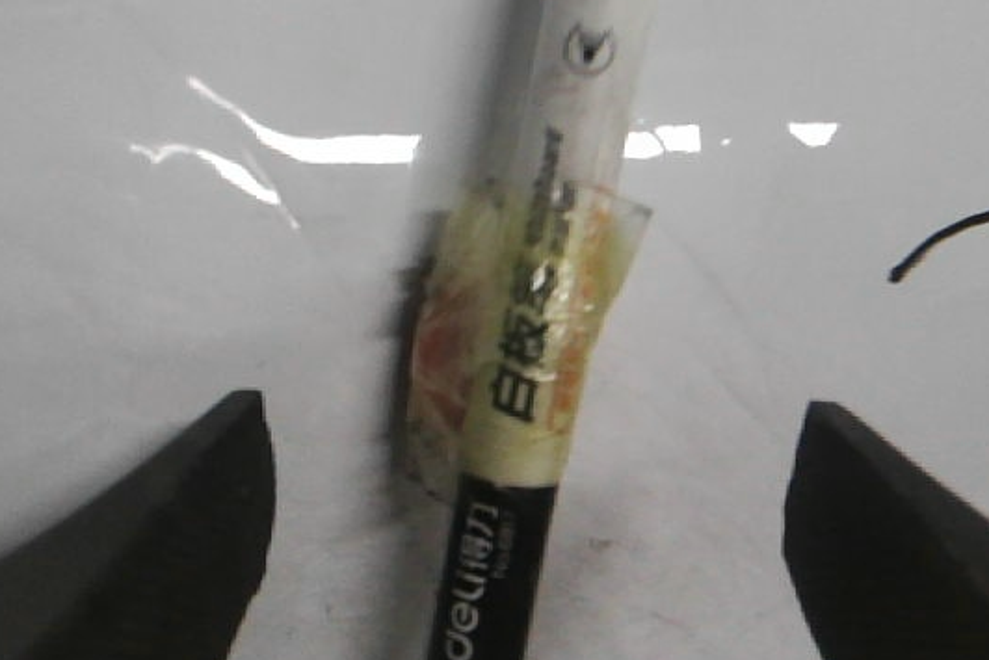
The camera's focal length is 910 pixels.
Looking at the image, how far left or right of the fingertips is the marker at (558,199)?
Right: 3 mm.
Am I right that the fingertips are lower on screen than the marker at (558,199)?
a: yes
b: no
a
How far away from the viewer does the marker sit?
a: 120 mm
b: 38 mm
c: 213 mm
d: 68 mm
a
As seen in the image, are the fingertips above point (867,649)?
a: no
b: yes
b
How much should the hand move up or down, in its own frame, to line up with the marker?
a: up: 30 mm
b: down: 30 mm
a
